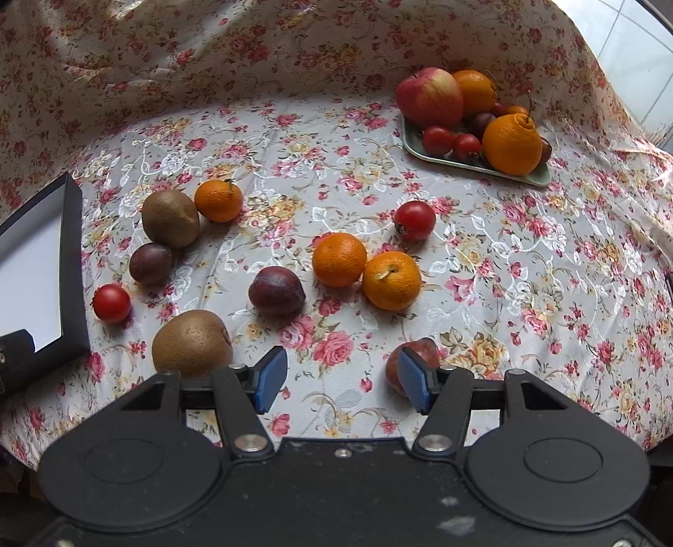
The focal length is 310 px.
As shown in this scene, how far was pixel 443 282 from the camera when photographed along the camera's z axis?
0.812ft

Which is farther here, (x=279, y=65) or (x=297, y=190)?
(x=279, y=65)

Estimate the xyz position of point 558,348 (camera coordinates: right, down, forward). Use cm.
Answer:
(18.6, 6.3, 22.4)

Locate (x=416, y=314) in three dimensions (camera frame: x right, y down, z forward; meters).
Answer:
(0.054, 0.029, 0.235)

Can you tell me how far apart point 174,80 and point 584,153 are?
0.608 metres

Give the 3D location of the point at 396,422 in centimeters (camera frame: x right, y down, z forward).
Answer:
(3.5, 10.1, 19.9)

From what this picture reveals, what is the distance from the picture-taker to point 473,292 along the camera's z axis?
9.60 inches

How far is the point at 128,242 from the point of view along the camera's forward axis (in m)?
0.252

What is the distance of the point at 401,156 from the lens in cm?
31.4

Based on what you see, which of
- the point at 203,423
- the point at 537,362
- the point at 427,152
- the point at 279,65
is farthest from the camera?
the point at 279,65

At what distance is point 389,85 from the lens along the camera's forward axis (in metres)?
0.362

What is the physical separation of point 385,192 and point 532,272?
0.521 feet

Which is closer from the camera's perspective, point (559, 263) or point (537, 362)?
point (537, 362)

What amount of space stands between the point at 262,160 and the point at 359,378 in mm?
230

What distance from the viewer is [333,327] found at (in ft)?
0.747

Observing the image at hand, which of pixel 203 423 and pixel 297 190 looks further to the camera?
pixel 297 190

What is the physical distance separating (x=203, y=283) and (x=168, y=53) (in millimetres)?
342

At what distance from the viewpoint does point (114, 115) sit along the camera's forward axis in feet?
1.100

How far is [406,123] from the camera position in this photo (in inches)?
12.99

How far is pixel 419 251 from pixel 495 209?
0.104m

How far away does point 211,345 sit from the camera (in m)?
0.182

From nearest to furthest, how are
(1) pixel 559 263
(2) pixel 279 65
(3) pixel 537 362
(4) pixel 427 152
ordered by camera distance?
1. (3) pixel 537 362
2. (1) pixel 559 263
3. (4) pixel 427 152
4. (2) pixel 279 65

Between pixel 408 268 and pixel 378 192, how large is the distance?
0.334ft
